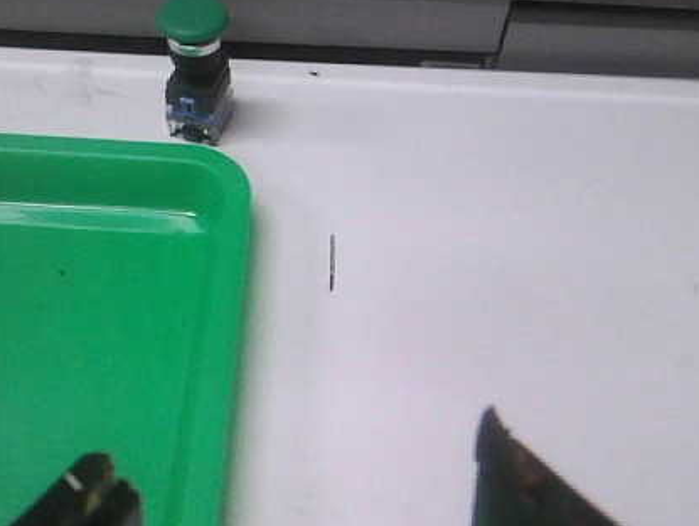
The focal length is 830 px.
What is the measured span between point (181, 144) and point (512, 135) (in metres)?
0.20

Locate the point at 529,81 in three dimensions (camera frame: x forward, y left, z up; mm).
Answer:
(541, -113, 115)

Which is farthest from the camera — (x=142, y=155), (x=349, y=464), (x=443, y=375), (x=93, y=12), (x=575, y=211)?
(x=93, y=12)

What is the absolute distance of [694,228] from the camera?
1.542ft

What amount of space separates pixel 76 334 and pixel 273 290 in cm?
9.8

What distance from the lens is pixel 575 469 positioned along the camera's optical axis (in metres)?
0.37

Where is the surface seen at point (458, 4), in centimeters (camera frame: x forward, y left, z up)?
(51.7, -6.6, 15.7)

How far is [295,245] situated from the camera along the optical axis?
437mm

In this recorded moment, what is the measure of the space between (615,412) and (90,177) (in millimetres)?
283

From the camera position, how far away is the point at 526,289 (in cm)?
43.3

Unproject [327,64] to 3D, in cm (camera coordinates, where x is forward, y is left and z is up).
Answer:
(53.8, 1.4, 12.7)

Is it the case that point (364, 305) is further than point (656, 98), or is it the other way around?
point (656, 98)

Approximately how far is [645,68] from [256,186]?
0.27 meters

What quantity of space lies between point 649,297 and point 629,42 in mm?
189

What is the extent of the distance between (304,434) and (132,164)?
0.17 m

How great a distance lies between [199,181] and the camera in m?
0.43

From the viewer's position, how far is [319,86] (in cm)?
52.3

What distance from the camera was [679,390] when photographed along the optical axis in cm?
40.0

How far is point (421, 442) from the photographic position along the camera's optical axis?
1.212 ft

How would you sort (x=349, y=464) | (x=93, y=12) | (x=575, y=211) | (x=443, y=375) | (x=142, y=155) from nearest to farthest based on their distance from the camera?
(x=349, y=464) → (x=443, y=375) → (x=142, y=155) → (x=575, y=211) → (x=93, y=12)

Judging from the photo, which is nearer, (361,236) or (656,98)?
(361,236)

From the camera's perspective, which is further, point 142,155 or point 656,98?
point 656,98

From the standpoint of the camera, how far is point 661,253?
0.46 meters
